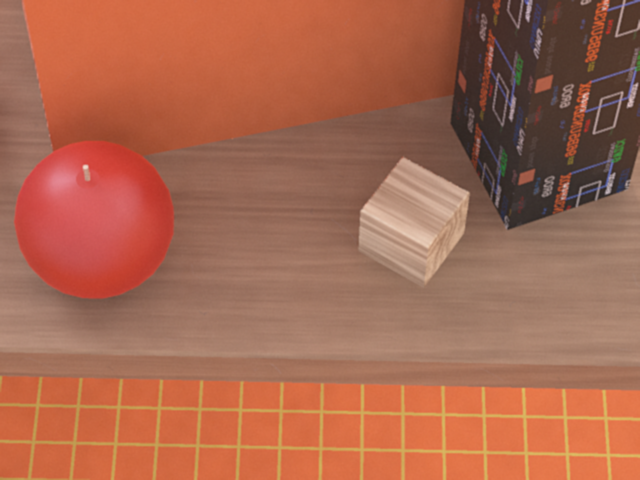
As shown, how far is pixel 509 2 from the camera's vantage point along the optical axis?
863 millimetres

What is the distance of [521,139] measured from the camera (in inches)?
35.77

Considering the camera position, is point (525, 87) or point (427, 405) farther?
point (427, 405)

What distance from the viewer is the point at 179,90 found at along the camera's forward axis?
960 millimetres

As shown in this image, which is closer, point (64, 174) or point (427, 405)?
point (64, 174)

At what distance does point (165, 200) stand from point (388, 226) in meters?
0.11

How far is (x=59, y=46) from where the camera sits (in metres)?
0.91

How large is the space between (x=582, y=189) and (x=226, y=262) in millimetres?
191

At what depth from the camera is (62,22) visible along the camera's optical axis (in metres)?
0.89

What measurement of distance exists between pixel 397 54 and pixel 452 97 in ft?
0.19

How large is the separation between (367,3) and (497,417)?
91.7 centimetres

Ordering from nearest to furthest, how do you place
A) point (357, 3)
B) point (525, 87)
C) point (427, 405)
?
point (525, 87) < point (357, 3) < point (427, 405)

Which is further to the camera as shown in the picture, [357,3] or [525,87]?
[357,3]

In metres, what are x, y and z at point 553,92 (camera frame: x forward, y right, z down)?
(0.881, 0.111, -0.070)

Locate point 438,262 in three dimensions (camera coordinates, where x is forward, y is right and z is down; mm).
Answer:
(958, 62, 12)

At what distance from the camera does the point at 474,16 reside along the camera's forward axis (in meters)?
0.92

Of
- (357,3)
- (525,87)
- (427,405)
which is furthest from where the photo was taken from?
(427,405)

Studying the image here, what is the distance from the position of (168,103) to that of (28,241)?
0.11m

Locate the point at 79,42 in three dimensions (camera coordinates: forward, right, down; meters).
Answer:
(0.907, -0.118, -0.097)

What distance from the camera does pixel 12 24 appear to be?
1.05 metres

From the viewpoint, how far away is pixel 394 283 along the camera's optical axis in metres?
0.96

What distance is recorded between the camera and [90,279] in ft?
2.98

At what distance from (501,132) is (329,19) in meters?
0.10
